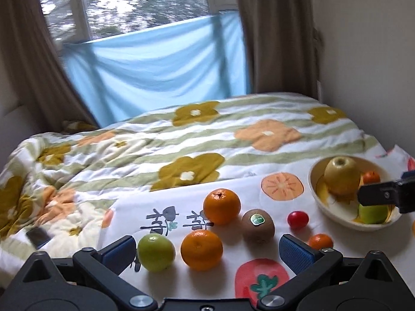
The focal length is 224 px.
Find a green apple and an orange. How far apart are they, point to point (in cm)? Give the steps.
Green apple: pixel (156, 252), depth ≈ 29.2 cm
Orange: pixel (201, 249), depth ≈ 28.6 cm
Offset across the image ≈ 6.2 cm
Depth offset = 29.2 - 28.6 = 0.6 cm
Total distance = sqrt(offset across the image^2 + depth offset^2) = sqrt(6.2^2 + 0.6^2) = 6.2 cm
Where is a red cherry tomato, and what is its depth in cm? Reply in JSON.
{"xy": [298, 220], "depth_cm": 32.2}
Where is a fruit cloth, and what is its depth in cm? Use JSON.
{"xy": [370, 243], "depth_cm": 27.6}
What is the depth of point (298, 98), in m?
1.23
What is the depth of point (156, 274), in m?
0.31
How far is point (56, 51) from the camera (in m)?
1.10
